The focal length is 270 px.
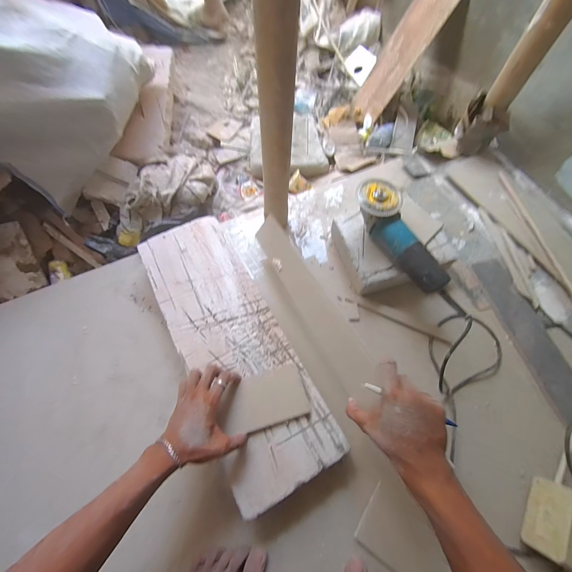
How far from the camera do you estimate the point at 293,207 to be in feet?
2.482

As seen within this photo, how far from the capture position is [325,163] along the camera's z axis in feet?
2.742

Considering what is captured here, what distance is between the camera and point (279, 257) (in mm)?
592

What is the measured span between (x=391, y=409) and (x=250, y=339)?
283 mm

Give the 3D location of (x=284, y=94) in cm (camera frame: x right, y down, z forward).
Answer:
(-0.2, -30.6, 42.7)

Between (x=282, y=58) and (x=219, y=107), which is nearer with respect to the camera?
(x=282, y=58)

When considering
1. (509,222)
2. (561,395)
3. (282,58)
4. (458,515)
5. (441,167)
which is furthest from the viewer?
(441,167)

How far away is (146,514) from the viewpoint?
1.584ft

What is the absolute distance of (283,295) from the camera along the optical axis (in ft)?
1.925

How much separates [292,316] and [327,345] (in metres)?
0.097

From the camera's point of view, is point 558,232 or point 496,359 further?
point 558,232

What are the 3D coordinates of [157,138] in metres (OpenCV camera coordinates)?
(-0.377, -0.431, 0.786)

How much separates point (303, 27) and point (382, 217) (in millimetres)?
957

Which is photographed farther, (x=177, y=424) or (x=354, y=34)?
(x=354, y=34)

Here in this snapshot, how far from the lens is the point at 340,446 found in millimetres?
458

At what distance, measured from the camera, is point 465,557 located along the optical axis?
292mm

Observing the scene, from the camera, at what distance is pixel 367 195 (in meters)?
0.569

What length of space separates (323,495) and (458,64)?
115.9 centimetres

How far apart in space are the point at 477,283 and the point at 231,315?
576 millimetres

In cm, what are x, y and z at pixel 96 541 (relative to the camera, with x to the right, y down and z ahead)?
(-21.9, 29.6, 31.0)

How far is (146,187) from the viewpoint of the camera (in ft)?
2.313

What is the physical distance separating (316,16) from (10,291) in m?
1.323

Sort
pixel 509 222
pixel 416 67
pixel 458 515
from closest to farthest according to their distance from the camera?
pixel 458 515 → pixel 509 222 → pixel 416 67
